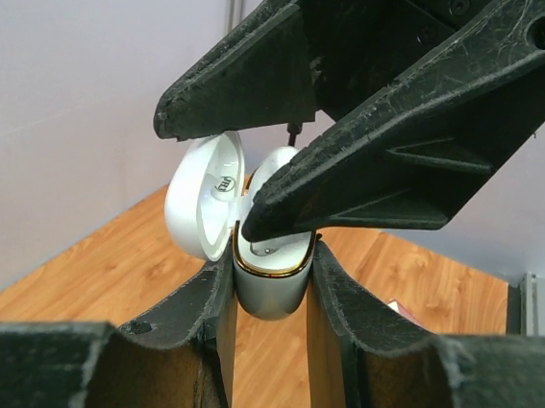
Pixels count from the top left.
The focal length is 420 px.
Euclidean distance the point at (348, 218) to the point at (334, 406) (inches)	2.0
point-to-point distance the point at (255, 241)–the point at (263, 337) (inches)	21.7
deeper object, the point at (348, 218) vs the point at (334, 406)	point at (348, 218)
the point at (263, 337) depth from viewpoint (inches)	24.4
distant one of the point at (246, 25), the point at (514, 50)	point at (246, 25)
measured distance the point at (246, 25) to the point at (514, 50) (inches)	2.6
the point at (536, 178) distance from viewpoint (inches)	29.0
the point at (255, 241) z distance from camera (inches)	4.0
